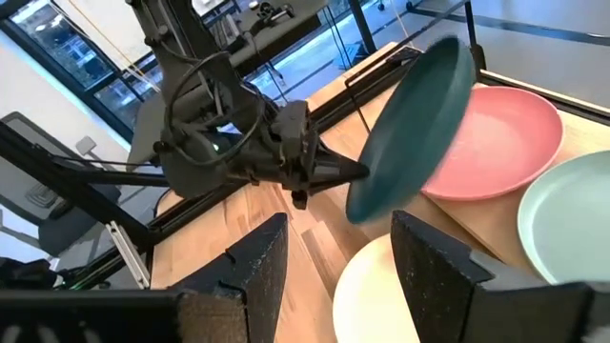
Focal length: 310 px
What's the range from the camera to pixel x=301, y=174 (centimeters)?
Approx. 35.7 cm
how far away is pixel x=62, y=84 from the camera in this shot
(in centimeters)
Approx. 295.9 cm
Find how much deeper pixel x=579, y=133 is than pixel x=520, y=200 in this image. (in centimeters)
Approx. 4.7 cm
